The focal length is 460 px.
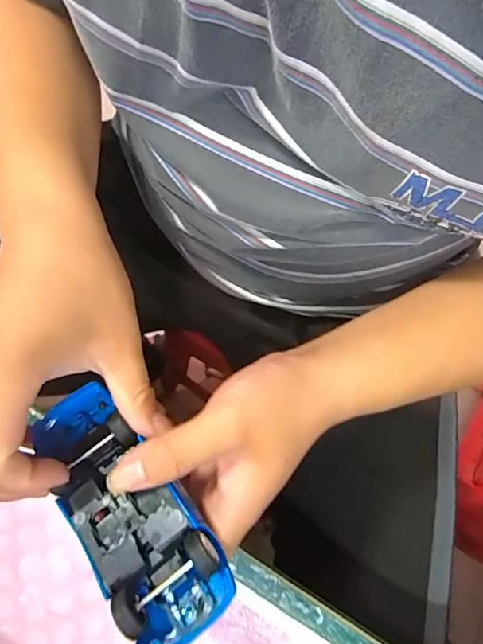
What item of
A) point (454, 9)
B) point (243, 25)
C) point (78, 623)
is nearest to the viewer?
point (454, 9)

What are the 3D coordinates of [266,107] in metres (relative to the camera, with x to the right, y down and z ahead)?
(0.015, -0.124, 0.258)

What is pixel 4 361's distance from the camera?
0.194 metres

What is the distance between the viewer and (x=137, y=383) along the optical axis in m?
0.237

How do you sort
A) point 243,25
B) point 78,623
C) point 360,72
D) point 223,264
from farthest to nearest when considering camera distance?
point 223,264
point 78,623
point 243,25
point 360,72

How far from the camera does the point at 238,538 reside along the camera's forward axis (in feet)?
0.784

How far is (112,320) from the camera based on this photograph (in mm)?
225

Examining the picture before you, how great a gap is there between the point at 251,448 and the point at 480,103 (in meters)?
0.183

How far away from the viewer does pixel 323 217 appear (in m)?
0.294

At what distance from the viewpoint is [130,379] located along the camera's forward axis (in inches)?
9.24

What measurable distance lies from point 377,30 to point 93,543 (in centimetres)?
25.9

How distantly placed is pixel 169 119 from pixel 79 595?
0.994ft

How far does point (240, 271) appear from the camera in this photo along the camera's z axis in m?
0.373

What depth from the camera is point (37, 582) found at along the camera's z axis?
28.3cm

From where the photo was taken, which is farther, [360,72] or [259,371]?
[259,371]

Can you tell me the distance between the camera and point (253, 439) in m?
0.223

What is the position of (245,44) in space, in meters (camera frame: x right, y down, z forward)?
(0.002, -0.139, 0.224)

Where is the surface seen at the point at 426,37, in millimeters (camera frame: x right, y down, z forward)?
(72, -111, 172)

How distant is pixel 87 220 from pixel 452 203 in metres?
0.190

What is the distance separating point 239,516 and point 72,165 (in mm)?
205

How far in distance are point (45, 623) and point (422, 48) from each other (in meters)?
0.358

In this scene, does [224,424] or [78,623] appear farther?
[78,623]

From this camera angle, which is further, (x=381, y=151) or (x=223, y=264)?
(x=223, y=264)
